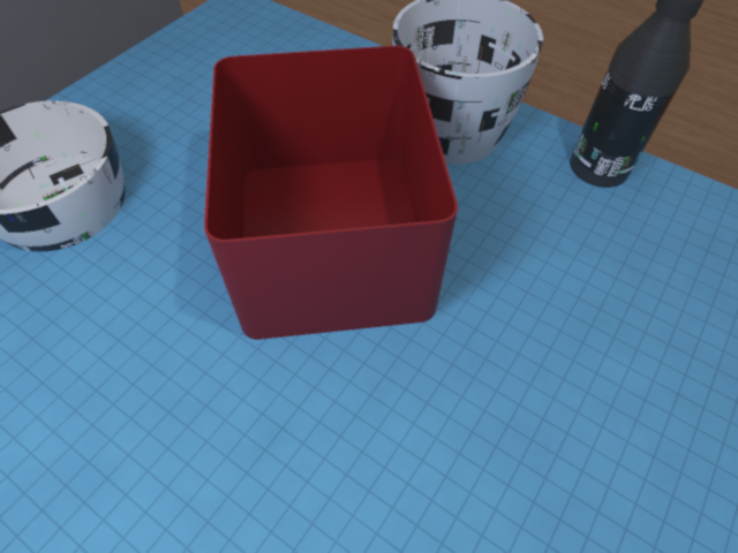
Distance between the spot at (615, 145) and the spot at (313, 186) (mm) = 276
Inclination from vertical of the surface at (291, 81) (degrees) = 0
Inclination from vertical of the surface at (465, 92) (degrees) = 2
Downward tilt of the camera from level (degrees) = 55
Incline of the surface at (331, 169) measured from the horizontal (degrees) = 1
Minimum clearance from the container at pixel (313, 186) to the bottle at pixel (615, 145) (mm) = 164
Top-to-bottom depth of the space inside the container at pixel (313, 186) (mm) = 122
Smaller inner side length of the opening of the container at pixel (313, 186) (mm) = 155
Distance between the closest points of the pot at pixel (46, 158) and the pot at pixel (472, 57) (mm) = 256
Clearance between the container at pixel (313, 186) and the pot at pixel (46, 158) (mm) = 100
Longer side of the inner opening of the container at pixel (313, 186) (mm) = 185
